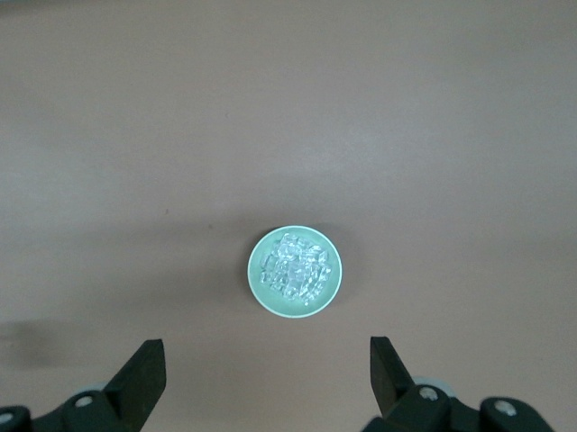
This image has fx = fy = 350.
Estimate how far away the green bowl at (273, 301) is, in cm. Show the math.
Real size: about 13.5 cm
Edges: (248, 272), (342, 272)
Apparent size = 342 - 248 = 94 px
Depth = focal length * real size / apparent size = 350 * 13.5 / 94 = 50.3 cm
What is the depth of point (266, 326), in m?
0.559
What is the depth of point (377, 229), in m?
0.545
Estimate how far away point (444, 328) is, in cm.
55.8
